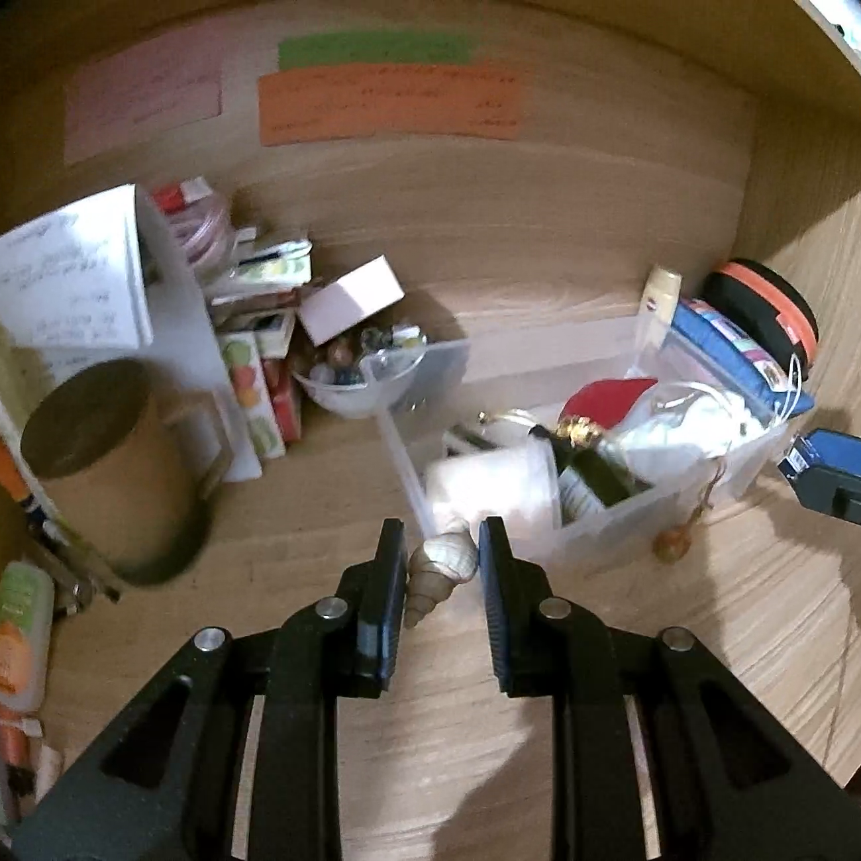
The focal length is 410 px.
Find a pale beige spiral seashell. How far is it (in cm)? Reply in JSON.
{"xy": [440, 573], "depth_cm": 11.5}
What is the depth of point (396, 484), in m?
0.276
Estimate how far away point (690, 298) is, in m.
0.395
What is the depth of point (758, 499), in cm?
26.3
